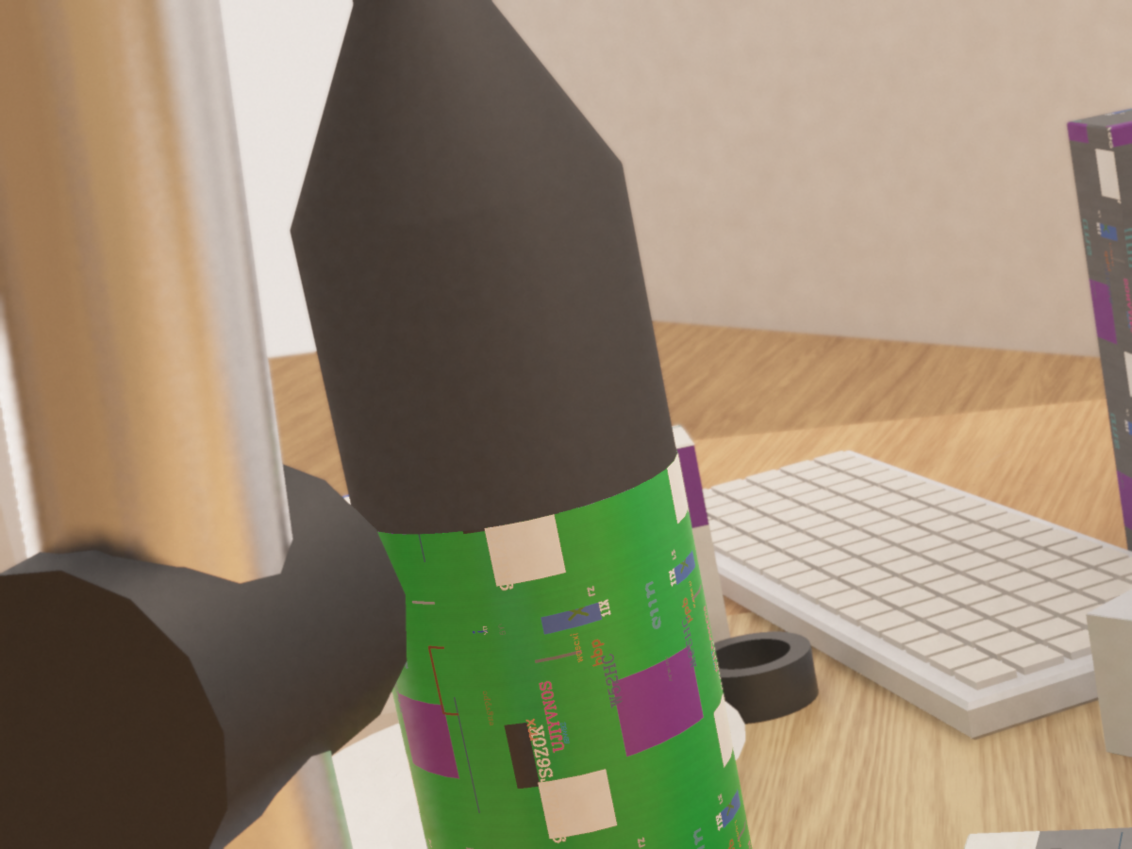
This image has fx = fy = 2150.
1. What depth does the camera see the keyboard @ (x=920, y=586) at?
I'd say 86.4 cm.
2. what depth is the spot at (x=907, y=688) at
Maybe 78.0 cm.
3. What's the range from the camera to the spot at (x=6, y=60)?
It's roughly 32.0 cm from the lens.
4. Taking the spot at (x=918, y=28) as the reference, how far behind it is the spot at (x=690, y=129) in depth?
Depth difference is 78.1 cm.
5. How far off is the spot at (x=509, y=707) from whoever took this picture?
Around 54.1 cm.
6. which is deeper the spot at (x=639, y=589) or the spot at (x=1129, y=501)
The spot at (x=1129, y=501), I'd say.
